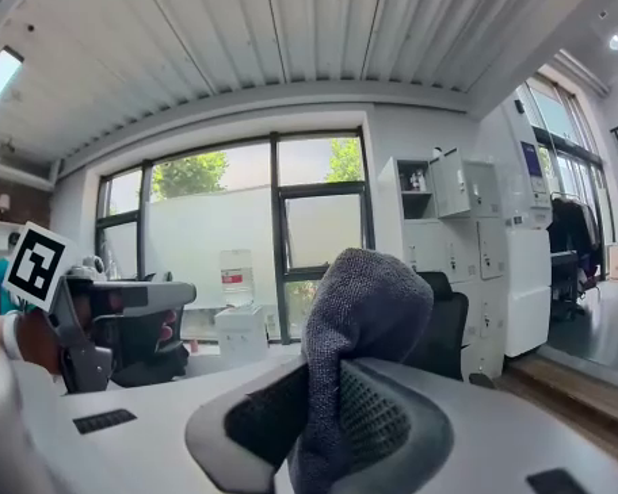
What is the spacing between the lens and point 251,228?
2138 millimetres

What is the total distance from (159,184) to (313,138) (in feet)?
6.563

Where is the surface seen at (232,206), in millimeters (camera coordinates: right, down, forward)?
(-837, -444, 2174)

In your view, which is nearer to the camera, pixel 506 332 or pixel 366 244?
pixel 506 332

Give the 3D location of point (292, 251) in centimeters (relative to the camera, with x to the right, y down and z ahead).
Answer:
(-18.0, 4.3, 217.4)

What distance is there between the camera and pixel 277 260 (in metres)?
2.043

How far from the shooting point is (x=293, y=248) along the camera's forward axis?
2.176m

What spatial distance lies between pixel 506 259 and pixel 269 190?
2309mm

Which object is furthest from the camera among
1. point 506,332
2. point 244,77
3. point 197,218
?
point 197,218

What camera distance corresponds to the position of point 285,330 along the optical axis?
6.552ft

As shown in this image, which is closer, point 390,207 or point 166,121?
point 390,207

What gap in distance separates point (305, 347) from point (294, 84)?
241.6 cm

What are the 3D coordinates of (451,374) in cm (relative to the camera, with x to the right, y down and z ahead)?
(77.5, 70.2, 86.4)

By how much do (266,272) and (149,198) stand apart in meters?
1.836

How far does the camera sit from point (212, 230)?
2164mm

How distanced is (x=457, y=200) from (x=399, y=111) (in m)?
1.379

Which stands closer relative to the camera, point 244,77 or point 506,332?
point 506,332

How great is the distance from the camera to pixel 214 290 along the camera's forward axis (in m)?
2.116

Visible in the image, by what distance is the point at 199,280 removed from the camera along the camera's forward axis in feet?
6.986

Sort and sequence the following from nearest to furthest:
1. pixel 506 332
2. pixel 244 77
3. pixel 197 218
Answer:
pixel 506 332 → pixel 244 77 → pixel 197 218

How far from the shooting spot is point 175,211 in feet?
7.272

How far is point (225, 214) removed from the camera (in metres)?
2.171

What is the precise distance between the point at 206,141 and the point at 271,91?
94.8 centimetres
